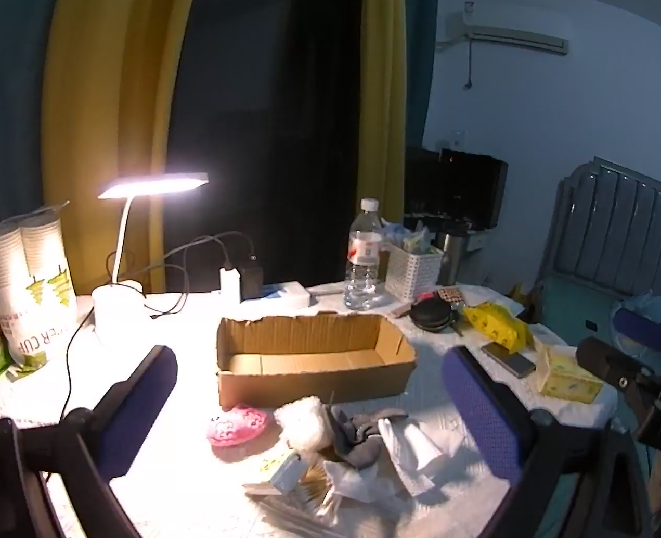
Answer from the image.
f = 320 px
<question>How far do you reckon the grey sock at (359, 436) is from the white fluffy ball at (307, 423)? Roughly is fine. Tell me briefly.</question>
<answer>Around 6 cm.</answer>
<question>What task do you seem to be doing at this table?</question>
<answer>I seem to be tidying up the small items on the table, probably by putting them into the open cardboard box.</answer>
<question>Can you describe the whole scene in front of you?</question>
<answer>I'm facing a table with a white cover, where an open cardboard box sits behind a pile of small items, including a pink bundle, a fluffy white item and some grey and white fabric. A lit desk lamp and a bag of paper cups are on the left, while a water bottle, a white basket, a phone and a yellow tissue pack are toward the right. Behind the table are yellow curtains around a dark window, with a dark screen, an air conditioner and what looks like a bed headboard further to the right.</answer>
